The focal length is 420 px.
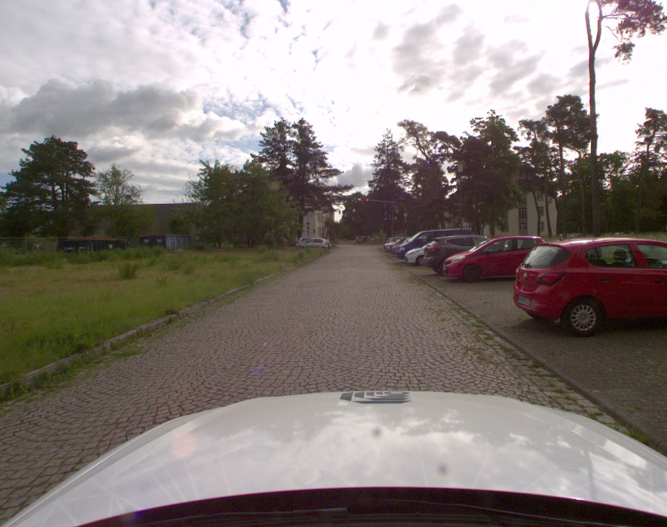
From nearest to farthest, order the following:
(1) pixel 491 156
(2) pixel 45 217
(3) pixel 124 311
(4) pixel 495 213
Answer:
(3) pixel 124 311
(1) pixel 491 156
(4) pixel 495 213
(2) pixel 45 217

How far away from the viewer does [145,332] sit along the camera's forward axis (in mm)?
7882

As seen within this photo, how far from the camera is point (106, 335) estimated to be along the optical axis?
7.03 m

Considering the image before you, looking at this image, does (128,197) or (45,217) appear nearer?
(45,217)

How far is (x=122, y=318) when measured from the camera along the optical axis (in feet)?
26.7

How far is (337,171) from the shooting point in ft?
227

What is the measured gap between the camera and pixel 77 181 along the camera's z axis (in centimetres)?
7521

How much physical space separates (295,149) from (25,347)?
62.3 metres

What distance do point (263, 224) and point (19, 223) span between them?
43.4 meters

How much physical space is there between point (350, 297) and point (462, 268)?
4.93 meters

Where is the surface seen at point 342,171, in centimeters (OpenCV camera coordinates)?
(176, -1523, 6997)

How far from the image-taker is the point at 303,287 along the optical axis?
44.1 feet

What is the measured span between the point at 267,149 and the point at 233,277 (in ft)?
185

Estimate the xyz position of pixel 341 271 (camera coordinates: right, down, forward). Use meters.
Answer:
(0.43, 0.32, 19.00)

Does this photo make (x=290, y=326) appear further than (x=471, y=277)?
No

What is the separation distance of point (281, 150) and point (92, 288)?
53.7m

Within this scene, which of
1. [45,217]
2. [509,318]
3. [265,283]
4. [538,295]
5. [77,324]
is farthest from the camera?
[45,217]

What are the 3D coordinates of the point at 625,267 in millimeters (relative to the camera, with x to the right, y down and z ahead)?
(4513, 74, 6170)

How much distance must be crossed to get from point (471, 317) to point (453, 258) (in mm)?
6312

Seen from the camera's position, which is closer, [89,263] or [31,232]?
[89,263]

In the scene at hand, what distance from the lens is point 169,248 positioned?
39423 mm

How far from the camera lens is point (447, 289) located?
1227 centimetres

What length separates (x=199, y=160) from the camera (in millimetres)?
48264
